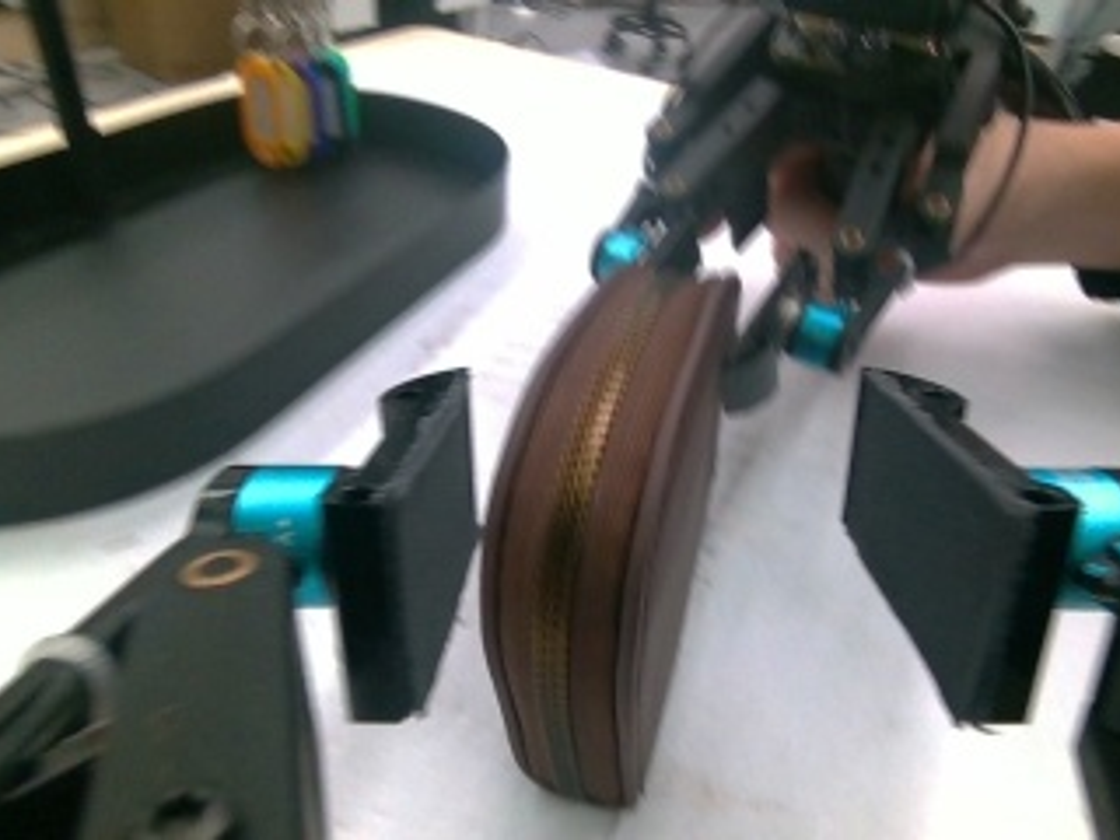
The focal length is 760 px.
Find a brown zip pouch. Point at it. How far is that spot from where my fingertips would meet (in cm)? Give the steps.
Where the fingertips would meet: pixel (660, 470), depth ≈ 11.4 cm
Brown zip pouch: pixel (596, 509), depth ≈ 11.1 cm
Ahead = object depth − fingertip depth = 11.1 − 11.4 = -0.3 cm
Right of the fingertips ≈ -0.9 cm
Down from the fingertips ≈ 0.5 cm
Distance = √(ahead² + right² + down²) = √((-0.3)² + (-0.9)² + 0.5²) = 1.1 cm
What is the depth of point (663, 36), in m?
2.88
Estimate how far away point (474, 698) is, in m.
0.17
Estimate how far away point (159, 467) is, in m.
0.21
